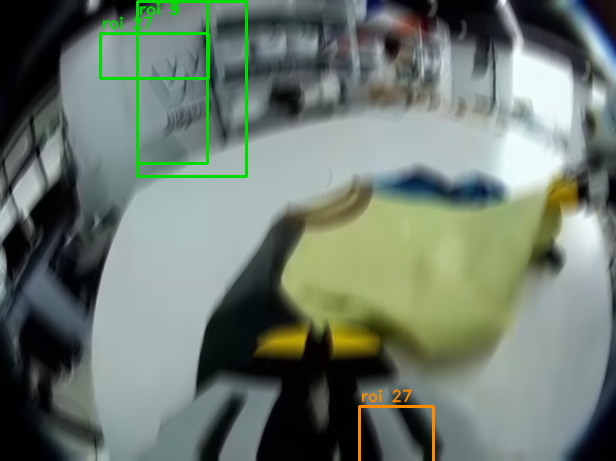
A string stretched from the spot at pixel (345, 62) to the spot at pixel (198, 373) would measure 130.9 in.
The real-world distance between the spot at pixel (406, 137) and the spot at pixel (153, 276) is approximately 27.0 in.
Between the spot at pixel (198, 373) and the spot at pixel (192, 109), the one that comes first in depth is the spot at pixel (198, 373).
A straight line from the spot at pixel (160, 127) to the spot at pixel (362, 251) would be 95.1 in long.
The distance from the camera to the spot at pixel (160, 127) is 65.5 in.
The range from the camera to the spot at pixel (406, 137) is 21.5 in.
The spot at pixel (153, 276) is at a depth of 9.8 in.
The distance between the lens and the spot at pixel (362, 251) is 8.9 in.
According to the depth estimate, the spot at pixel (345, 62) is 89.8 in from the camera.
